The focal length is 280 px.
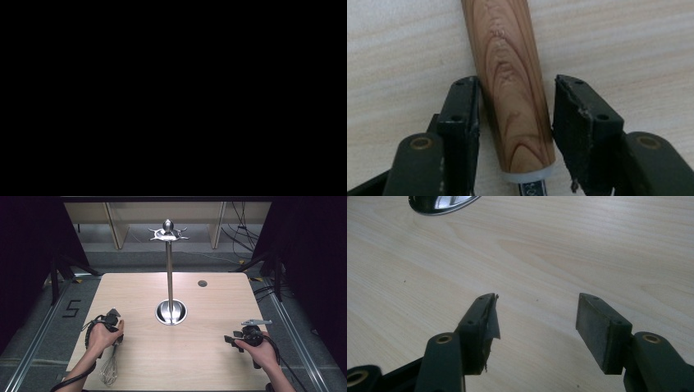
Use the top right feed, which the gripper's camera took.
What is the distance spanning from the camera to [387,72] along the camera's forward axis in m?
0.132

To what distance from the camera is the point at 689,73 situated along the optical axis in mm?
150

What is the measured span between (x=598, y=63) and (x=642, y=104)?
32 millimetres

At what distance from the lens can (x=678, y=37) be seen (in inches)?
5.74

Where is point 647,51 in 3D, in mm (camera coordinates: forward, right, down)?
(145, 65, -24)

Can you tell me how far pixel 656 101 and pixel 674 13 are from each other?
46 mm

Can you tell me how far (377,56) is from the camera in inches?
5.14

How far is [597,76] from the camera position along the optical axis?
145 millimetres

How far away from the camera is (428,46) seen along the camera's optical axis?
0.435 ft

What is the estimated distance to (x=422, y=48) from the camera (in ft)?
0.435

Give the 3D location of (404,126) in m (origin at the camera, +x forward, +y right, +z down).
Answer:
(0.138, -0.060, 0.014)

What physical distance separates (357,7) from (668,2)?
0.155 m

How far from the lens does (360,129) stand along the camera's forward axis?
0.444ft

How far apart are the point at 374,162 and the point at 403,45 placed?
6.3 centimetres

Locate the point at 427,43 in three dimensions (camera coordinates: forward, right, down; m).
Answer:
(0.132, -0.047, -0.027)

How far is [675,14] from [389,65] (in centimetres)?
14.7

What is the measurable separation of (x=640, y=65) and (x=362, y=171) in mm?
154

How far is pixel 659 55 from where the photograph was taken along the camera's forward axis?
0.480 ft
